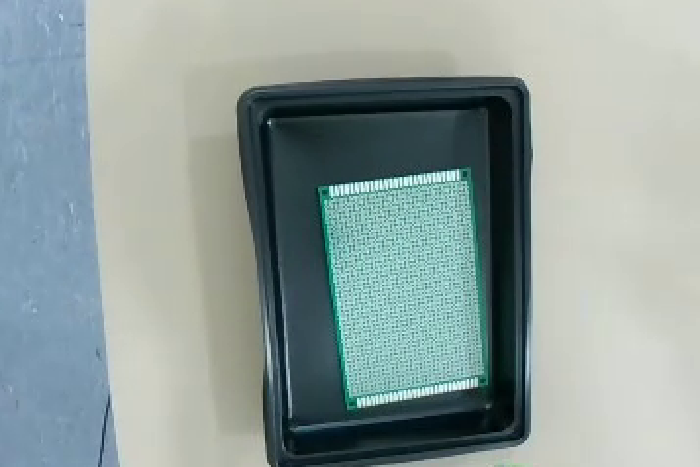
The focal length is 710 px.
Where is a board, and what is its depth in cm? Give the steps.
Position in the image: (402, 289)
Edge pixels: (392, 176), (420, 396)
Size in the image = √((420 - 392)² + (396 - 176)²) = 222 px
True size ≈ 11.8 cm
Depth = focal length × true size / size in the image = 710 × 11.8 / 222 = 37.7 cm
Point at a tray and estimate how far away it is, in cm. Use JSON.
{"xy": [295, 289], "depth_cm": 35.5}
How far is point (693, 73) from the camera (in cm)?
36.1
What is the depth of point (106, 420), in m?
1.263
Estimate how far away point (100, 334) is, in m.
1.232
